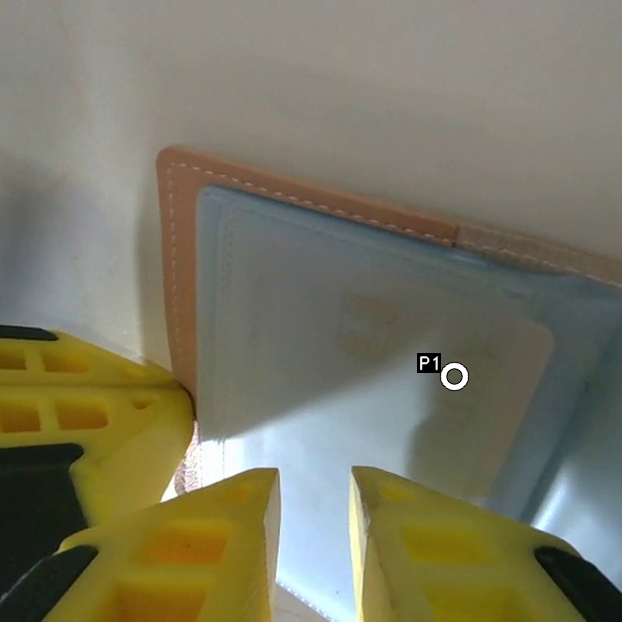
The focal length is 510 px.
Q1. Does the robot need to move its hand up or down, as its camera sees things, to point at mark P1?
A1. Up.

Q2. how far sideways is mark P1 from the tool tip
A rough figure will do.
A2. 0.02 meters right.

